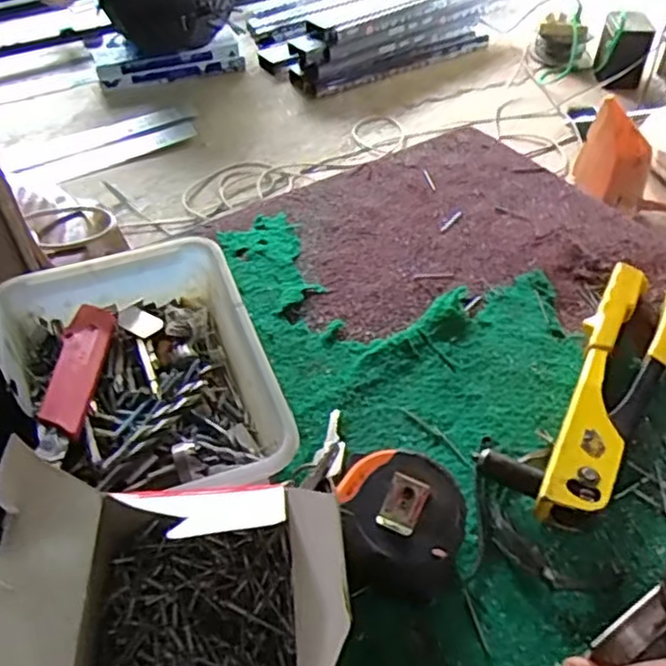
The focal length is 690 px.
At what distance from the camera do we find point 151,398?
1.502 feet

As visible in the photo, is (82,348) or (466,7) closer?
(82,348)

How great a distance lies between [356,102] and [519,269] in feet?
4.948

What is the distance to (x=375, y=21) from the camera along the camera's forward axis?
6.584ft

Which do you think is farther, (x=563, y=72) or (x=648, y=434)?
(x=563, y=72)

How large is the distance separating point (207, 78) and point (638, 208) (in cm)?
128.2

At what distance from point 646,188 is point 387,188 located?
1.183 m

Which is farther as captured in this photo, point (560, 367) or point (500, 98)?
point (500, 98)

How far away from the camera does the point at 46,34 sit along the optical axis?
2.169m

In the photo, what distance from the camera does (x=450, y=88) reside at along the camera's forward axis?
204.4cm

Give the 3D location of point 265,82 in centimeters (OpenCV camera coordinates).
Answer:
(-20.5, -76.3, 208.0)

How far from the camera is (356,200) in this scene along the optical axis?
655 mm

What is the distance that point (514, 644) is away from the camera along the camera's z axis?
382 mm

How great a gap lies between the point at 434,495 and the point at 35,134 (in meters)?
1.849

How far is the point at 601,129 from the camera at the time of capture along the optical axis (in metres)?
1.578

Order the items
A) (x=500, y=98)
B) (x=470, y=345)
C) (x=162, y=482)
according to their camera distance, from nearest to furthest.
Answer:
1. (x=162, y=482)
2. (x=470, y=345)
3. (x=500, y=98)

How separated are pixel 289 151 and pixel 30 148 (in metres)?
0.688

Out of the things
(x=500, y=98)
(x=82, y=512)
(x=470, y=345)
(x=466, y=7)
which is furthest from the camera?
(x=466, y=7)

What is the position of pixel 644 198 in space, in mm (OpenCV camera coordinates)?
(727, -315, 1605)

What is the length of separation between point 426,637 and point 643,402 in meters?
0.219

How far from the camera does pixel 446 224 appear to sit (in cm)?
62.8

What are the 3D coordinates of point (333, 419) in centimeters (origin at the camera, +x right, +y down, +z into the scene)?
(0.0, 6.0, 47.5)

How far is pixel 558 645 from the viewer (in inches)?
14.96
